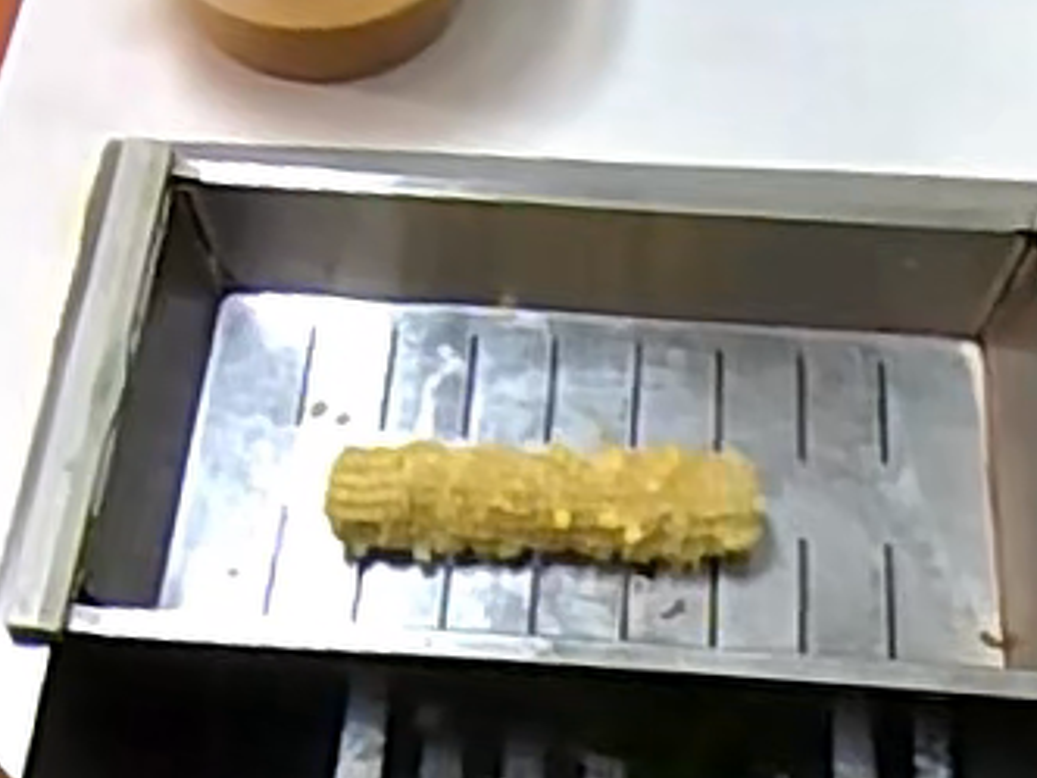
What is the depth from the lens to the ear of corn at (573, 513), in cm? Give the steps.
Opposite edges: (323, 499), (764, 510)
Physical size parallel to the image plane ≈ 16.3 cm
Apparent size = √((764 − 323)² + (510 − 499)²) = 441 px
Focal length ≈ 1770 px
Distance from the camera = focal length × physical size / apparent size = 1770 × 16.3 / 441 = 65.4 cm
